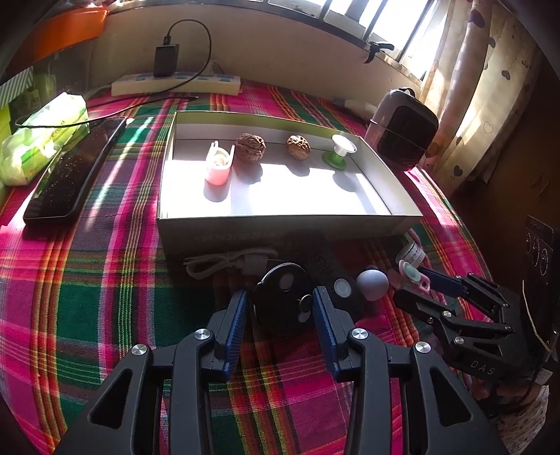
required jaw opening for the black round disc (millimeters) = 37
more distant of the power strip / the pink cup = power strip
less depth (the green-and-white spool vs the white box) = white box
camera depth of the black round disc (millimeters) = 112
